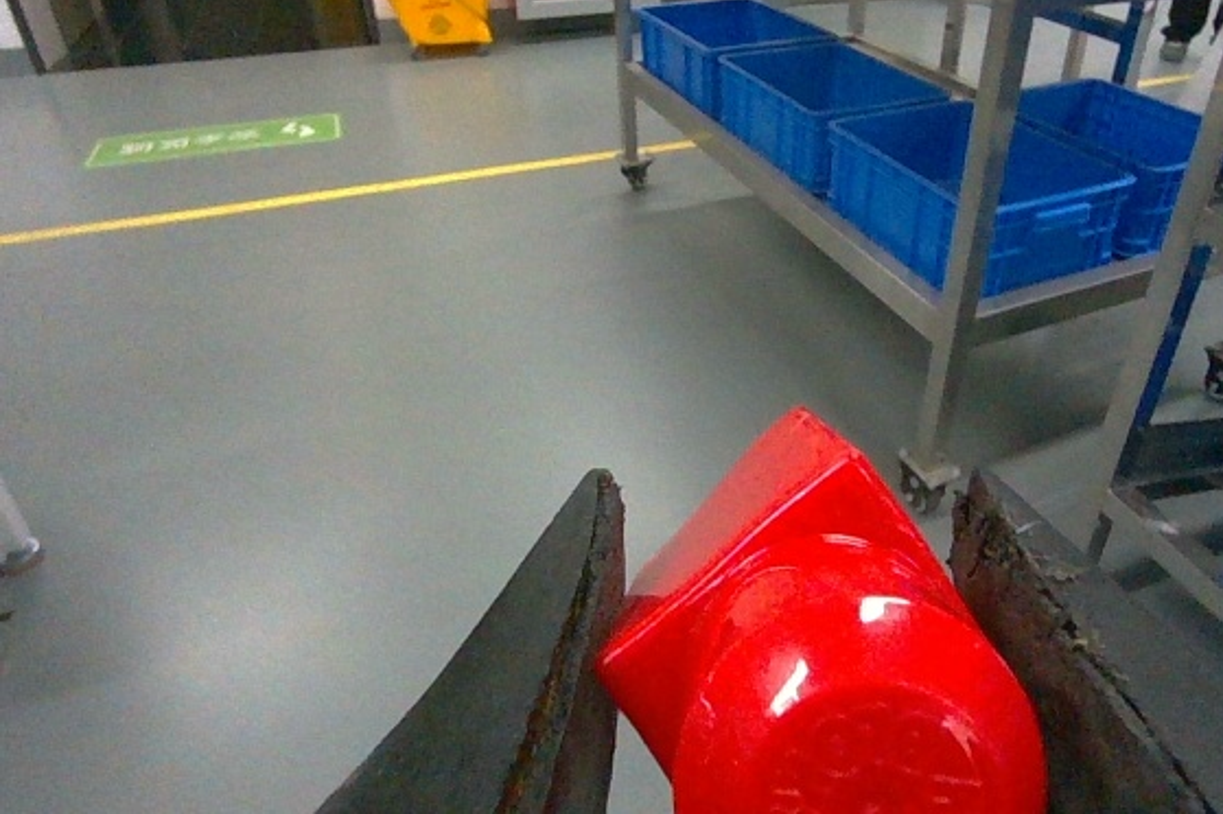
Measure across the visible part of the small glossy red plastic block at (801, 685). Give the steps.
Physical size ~ 2.9 cm
Endpoints: (668, 773), (952, 588)
Apparent size = sqrt((952 - 668)**2 + (773 - 588)**2) = 339 px
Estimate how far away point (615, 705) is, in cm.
6.4
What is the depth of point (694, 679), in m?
0.08
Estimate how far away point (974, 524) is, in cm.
8.4
